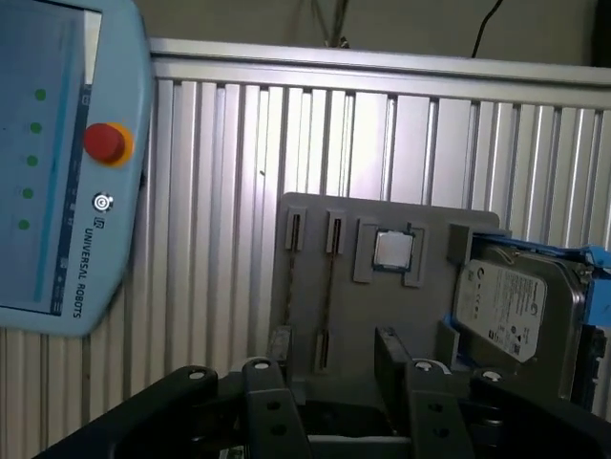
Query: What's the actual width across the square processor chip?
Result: 32 millimetres
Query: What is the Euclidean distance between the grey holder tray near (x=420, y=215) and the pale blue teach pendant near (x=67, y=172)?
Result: 314 millimetres
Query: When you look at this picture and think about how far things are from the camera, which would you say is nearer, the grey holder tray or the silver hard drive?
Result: The silver hard drive
